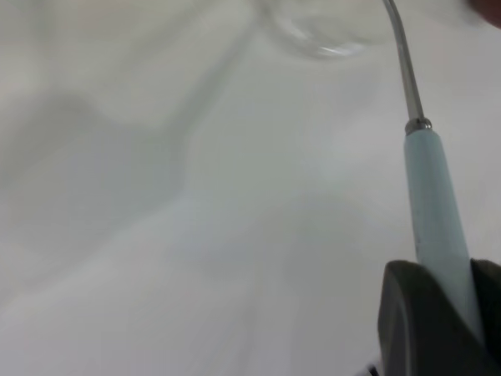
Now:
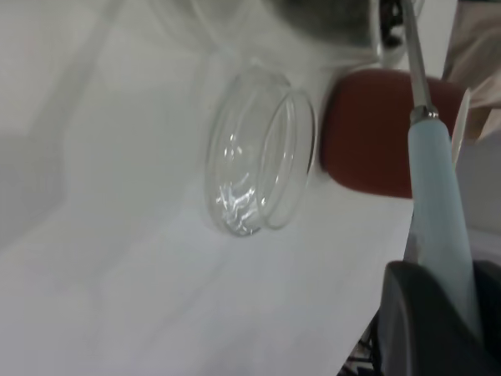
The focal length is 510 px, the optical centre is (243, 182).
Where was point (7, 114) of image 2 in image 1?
out of view
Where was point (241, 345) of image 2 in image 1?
[328, 218]
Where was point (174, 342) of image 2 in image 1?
[213, 187]
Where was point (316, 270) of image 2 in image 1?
[453, 148]
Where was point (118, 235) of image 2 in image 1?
[84, 2]
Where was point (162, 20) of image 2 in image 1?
out of view
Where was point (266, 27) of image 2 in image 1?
out of view
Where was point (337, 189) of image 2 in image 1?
[491, 39]
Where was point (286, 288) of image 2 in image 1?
[402, 161]
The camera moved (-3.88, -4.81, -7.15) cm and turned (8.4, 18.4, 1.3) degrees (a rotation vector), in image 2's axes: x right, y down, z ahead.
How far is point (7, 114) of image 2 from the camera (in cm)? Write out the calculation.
In image 1: out of view, so can't triangulate
Depth ~ 14.2 cm
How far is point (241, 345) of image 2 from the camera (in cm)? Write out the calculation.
In image 1: (328, 218)
Lens distortion: small
Without the rotation = (328, 218) rotated by (-8.4, -18.4, -1.3) degrees = (164, 295)
Shift in x = 164 - 241 = -77 px
Pixels from centre = 164 - 243 = -79 px
Depth = (focal length * move right - pixels from centre * move ahead) / shift = (510 * (-3.88) - (-79) * (-7.15)) / (-77) = (-1978.8 - 564.85) / (-77) = -2543.65 / (-77) = 33.0 cm
